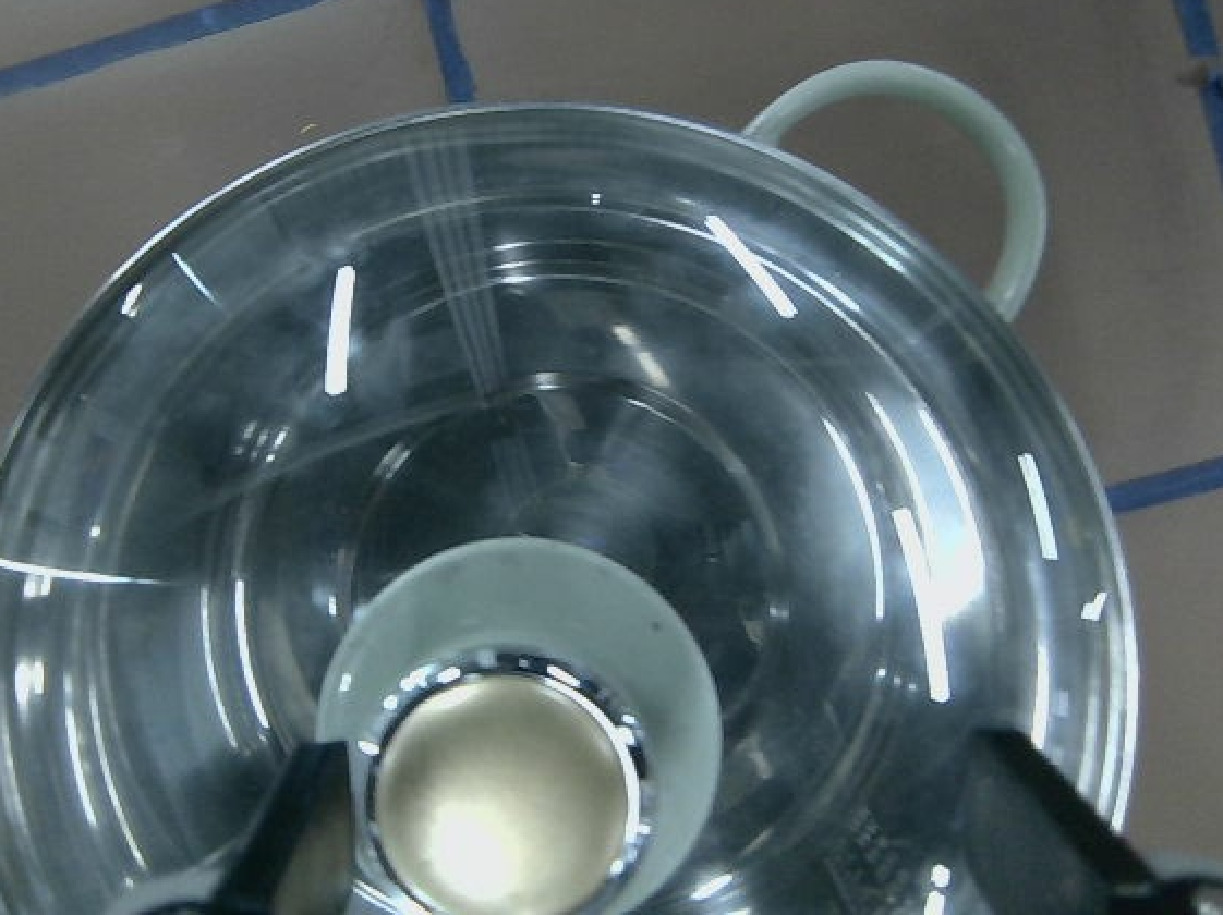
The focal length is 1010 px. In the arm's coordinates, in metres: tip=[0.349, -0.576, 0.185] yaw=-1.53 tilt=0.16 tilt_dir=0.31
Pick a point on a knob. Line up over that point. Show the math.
Knob: at (506, 787)
Going straight down, the gripper lands at: (652, 764)
Gap right in the image ≈ -0.021 m
Gap up in the image ≈ 0.001 m
Image right, in the arm's axes = (cos(yaw), sin(yaw)) = (cos(-1.53), sin(-1.53)) = (0.041, -0.999)
Image up, in the arm's axes = (-sin(yaw), cos(yaw)) = (0.999, 0.041)
Move = gap right × image right + gap up × image up = -0.021 × (0.041, -0.999) + 0.001 × (0.999, 0.041) = (0.000, 0.021) m
Goal = tip + move = (0.349, -0.576) + (0.000, 0.021) = (0.349, -0.555) m
Distance to move = √(0.000² + 0.021²) = 0.021 m
Lined up before moving (within 0.02 m)? 0.021 ≥ 0.02, so no
